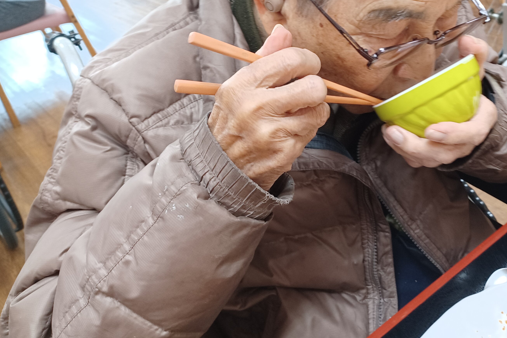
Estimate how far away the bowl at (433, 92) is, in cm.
49.8
